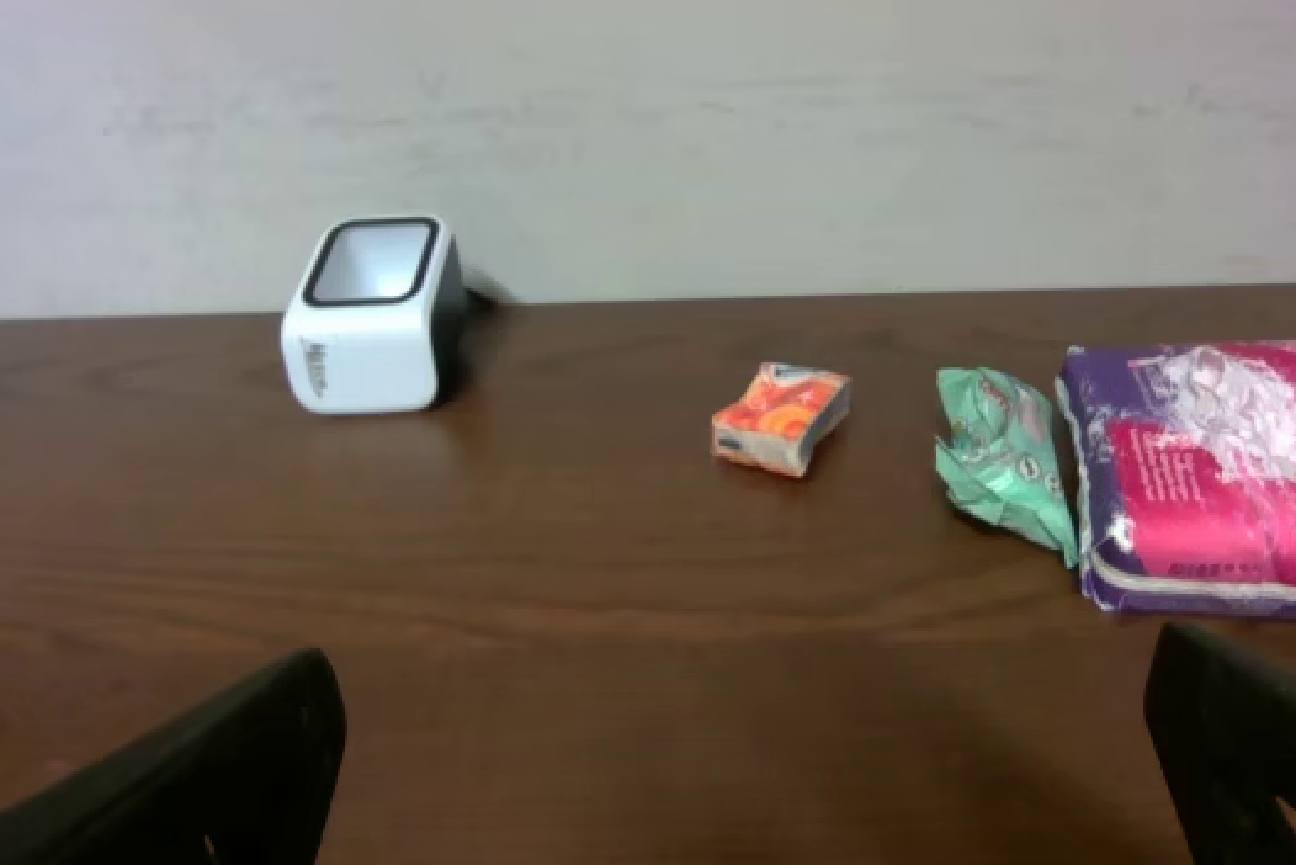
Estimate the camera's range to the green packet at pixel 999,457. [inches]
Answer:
14.1 in
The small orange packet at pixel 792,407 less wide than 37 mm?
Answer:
No
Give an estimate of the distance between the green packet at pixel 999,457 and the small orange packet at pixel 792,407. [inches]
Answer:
4.2 in
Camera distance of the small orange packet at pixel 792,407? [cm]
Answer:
41.3 cm
